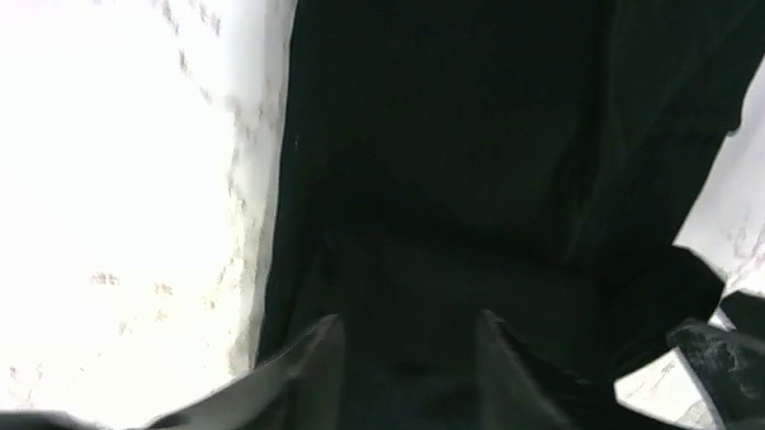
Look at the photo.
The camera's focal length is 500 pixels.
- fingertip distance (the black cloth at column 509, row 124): 9.4 cm
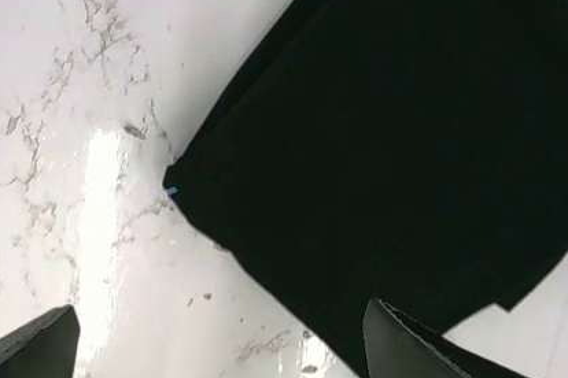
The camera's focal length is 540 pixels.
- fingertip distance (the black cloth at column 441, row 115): 23.8 cm
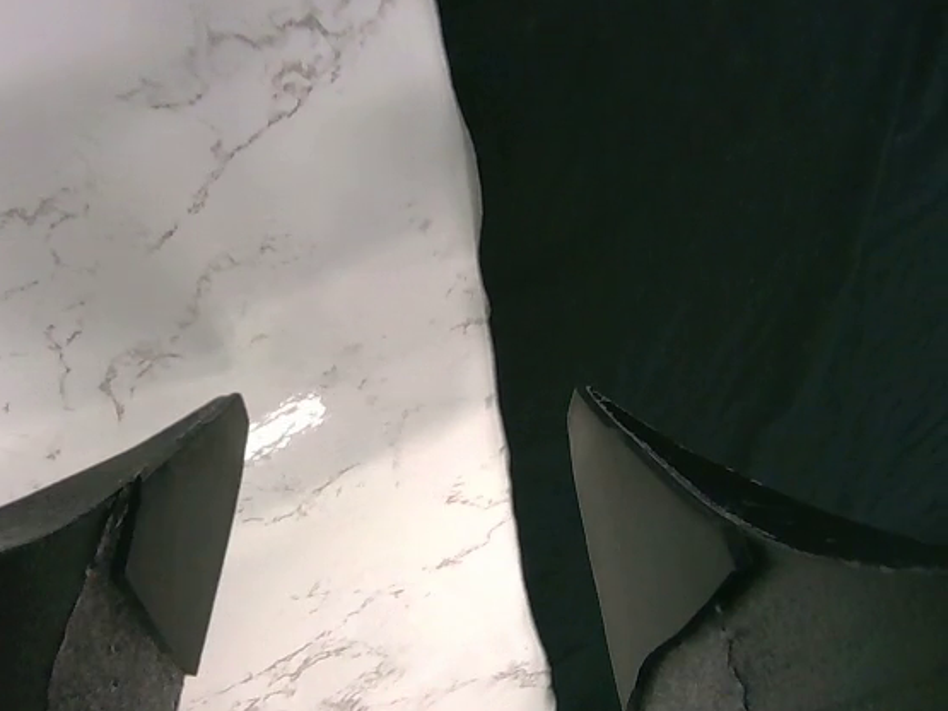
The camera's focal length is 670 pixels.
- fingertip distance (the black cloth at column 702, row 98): 12.7 cm
